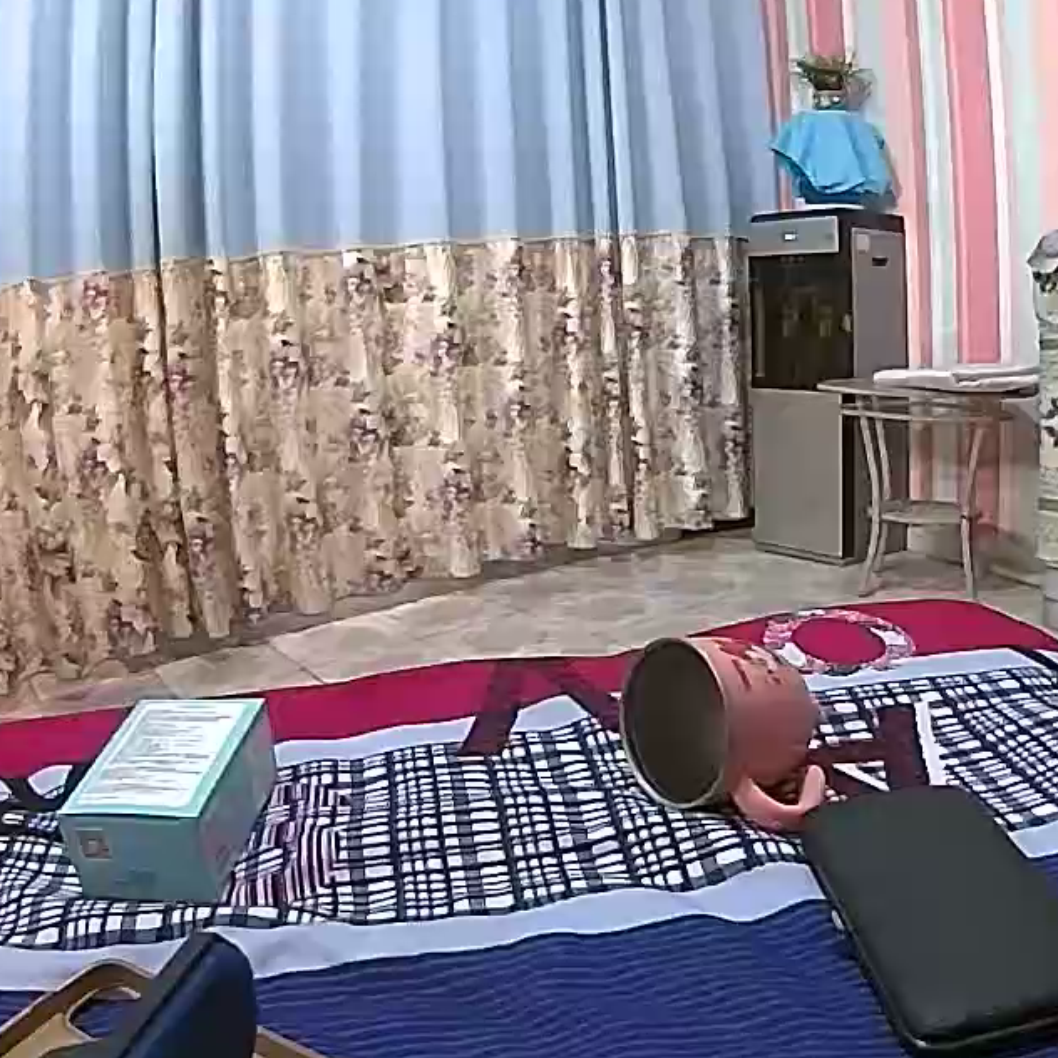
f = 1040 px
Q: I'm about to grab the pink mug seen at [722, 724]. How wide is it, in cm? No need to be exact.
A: 9 cm wide.
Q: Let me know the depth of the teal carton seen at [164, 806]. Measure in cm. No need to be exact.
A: Looks like 39 cm.
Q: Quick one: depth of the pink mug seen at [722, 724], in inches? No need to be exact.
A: About 18 in.
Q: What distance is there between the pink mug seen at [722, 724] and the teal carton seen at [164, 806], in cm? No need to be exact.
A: The distance is about 24 cm.
